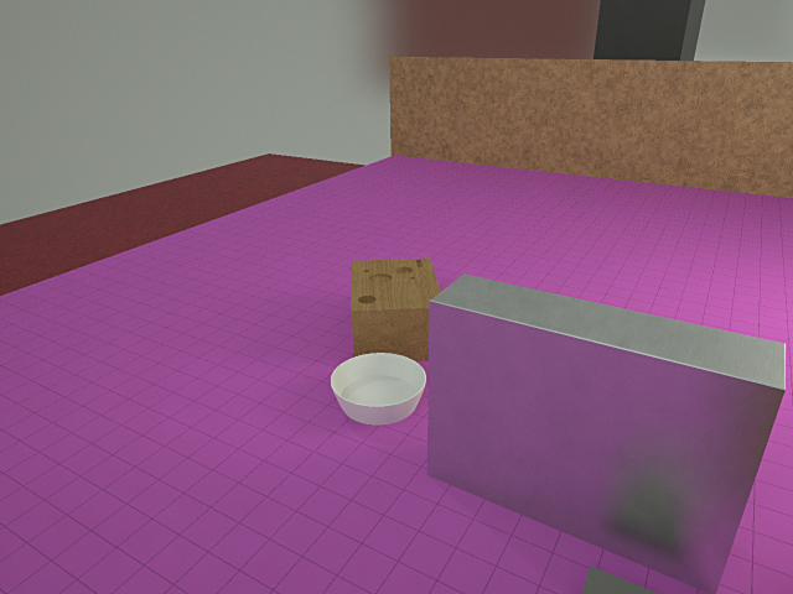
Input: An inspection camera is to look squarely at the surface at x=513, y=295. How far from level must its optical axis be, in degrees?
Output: 90 deg.
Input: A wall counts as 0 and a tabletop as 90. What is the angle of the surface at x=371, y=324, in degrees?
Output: 0 deg.
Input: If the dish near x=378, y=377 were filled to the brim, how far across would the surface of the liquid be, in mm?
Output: 106 millimeters.
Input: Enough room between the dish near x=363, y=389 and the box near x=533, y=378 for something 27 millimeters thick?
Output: Yes.
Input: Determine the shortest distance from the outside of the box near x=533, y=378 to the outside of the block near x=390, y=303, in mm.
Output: 154 millimeters.
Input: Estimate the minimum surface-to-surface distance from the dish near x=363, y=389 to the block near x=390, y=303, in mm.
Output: 27 millimeters.
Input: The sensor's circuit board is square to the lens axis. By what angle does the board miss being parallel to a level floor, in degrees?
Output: 64 deg.
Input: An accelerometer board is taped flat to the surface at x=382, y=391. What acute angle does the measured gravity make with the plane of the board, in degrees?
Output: 90 deg.
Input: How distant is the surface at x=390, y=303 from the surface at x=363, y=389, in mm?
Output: 114 millimeters.
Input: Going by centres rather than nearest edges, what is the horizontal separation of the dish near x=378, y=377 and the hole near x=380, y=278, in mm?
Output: 178 millimeters.
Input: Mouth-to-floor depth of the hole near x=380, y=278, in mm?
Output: 4 millimeters.
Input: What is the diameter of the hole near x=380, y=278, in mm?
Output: 32 millimeters.
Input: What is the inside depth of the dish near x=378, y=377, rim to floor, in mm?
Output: 27 millimeters.
